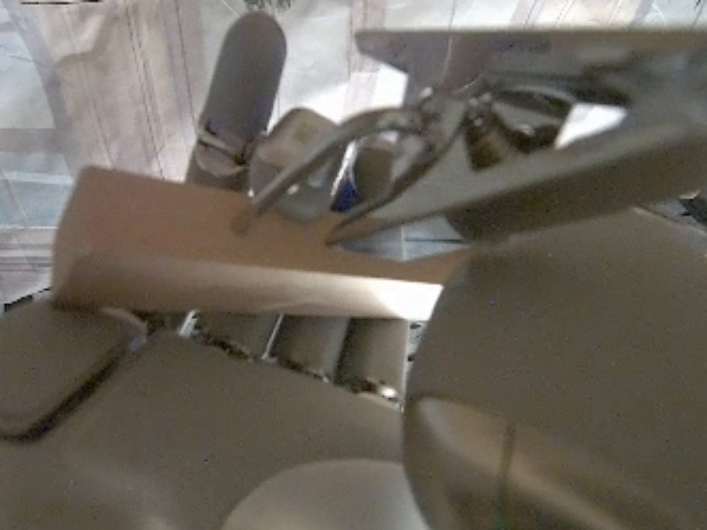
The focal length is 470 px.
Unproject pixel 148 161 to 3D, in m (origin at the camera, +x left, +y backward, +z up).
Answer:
(0.257, -0.573, 0.119)

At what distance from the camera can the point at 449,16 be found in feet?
1.706

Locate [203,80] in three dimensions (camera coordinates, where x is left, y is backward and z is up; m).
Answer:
(0.169, -0.518, 0.191)

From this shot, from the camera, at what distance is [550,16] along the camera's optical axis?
56.1 cm

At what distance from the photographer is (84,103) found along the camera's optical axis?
0.525m

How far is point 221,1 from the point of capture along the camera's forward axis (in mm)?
473

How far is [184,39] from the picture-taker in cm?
49.3

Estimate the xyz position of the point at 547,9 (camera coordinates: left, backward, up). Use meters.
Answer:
(-0.220, -0.554, 0.269)

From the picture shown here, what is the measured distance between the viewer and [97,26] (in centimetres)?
47.9

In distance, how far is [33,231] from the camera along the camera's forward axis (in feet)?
2.064

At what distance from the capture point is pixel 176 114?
0.539m

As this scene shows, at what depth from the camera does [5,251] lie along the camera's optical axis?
649mm
